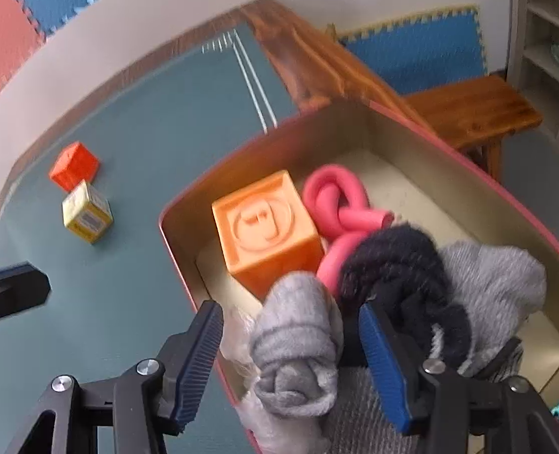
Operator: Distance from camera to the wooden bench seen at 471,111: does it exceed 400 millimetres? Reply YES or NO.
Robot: YES
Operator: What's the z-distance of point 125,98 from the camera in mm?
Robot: about 538 millimetres
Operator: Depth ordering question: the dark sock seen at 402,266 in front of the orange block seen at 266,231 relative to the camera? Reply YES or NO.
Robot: YES
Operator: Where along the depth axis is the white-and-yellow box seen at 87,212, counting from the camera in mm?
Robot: about 298 millimetres
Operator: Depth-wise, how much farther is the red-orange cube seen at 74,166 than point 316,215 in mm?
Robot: about 168 millimetres
